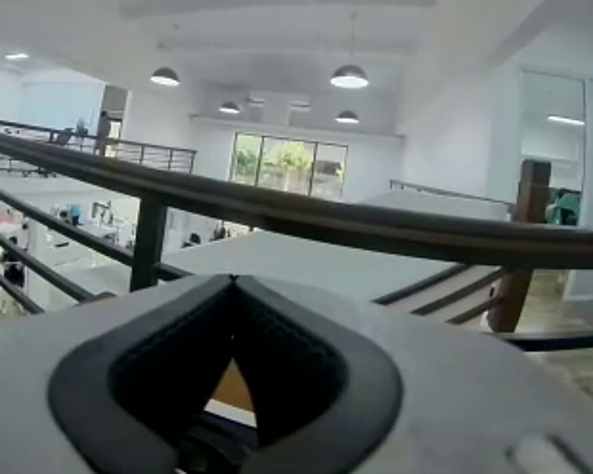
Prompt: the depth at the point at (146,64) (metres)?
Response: 4.36

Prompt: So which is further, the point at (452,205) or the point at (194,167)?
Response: point at (194,167)

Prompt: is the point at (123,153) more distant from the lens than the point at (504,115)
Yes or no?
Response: yes

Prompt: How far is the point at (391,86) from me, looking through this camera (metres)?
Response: 5.50

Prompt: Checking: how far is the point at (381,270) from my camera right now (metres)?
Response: 2.05

